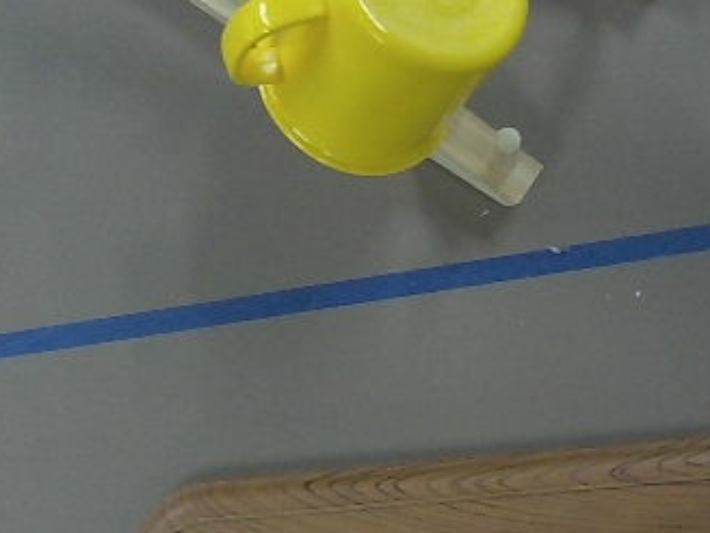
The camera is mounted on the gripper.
Question: What's the depth of the point at (496, 371) in this frame? Roughly is fine.
Answer: 40 centimeters

Question: Tell me the distance from the camera to the point at (466, 245). Roughly is fine.
Answer: 40 centimeters

Question: I'd like the distance from the camera to the point at (288, 193). Roughly is fine.
Answer: 41 centimeters

Question: the depth at the point at (537, 48)? Roughly is fine.
Answer: 41 centimeters

Question: How far is it from the point at (288, 193) over to the point at (496, 371)? Roughly is fine.
Answer: 11 centimeters

Question: How far from the camera would you say the point at (33, 499) is? Roughly is fine.
Answer: 40 centimeters

Question: Looking at this photo, what's the depth of the point at (31, 254)? Roughly is fine.
Answer: 42 centimeters

